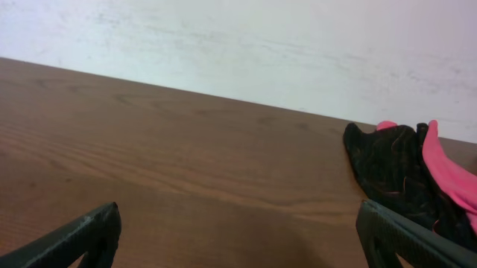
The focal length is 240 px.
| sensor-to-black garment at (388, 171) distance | 40.3 centimeters |
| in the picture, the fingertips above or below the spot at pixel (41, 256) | above |
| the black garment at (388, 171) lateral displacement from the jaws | 25.4 centimeters right |
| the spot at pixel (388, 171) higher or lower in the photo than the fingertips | higher |
